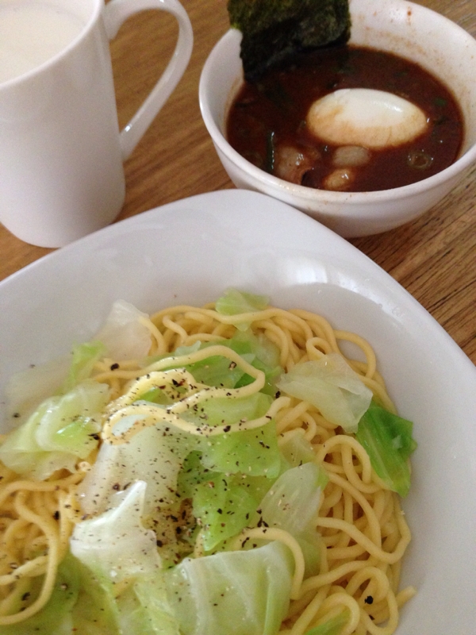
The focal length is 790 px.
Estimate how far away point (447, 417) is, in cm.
28.1
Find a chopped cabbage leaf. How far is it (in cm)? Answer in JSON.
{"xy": [138, 465], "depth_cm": 28.1}
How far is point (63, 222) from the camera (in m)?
0.33
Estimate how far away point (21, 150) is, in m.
0.28
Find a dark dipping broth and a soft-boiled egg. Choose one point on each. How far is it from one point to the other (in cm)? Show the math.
Dark dipping broth: pixel (314, 158), depth ≈ 33.2 cm
Soft-boiled egg: pixel (365, 118), depth ≈ 33.1 cm
Gap in the image plane ≈ 2.7 cm
Depth gap = 33.2 - 33.1 = 0.1 cm
Total distance = √(gap in the image plane² + depth gap²) = √(2.7² + 0.1²) = 2.7 cm
